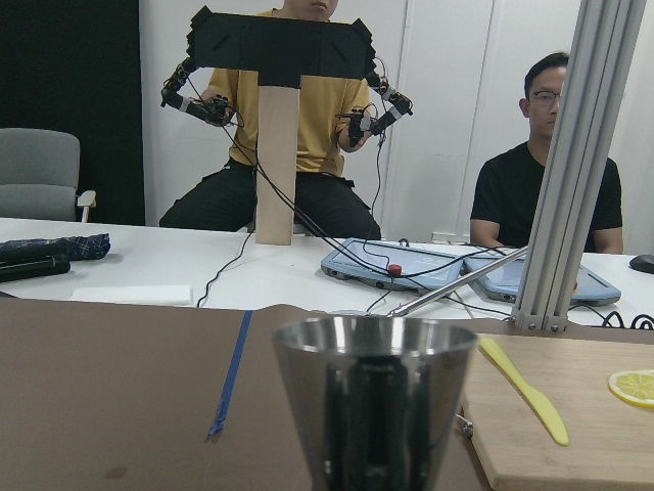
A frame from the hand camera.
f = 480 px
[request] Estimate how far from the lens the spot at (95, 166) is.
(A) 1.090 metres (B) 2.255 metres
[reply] (B) 2.255 metres
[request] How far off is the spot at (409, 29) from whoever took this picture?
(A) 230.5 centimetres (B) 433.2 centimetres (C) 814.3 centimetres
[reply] (A) 230.5 centimetres
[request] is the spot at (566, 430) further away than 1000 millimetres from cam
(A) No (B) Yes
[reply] (A) No
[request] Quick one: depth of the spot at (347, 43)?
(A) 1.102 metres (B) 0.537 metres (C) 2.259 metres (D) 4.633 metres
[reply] (A) 1.102 metres
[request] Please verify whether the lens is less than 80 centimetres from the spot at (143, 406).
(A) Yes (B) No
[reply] (A) Yes
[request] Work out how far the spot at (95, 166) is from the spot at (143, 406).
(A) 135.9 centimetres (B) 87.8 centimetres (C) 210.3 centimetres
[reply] (C) 210.3 centimetres
